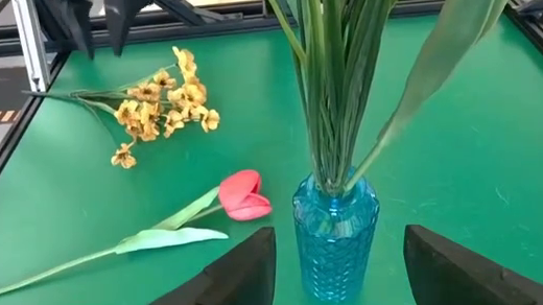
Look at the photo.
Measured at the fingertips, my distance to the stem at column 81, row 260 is 0.312 m.
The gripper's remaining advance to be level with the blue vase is 0.082 m.
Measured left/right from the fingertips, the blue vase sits 0.009 m right.
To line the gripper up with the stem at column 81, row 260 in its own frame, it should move 0.222 m left and 0.124 m down.
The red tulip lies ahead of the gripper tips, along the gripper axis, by 0.201 m.
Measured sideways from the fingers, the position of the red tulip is 0.063 m left.
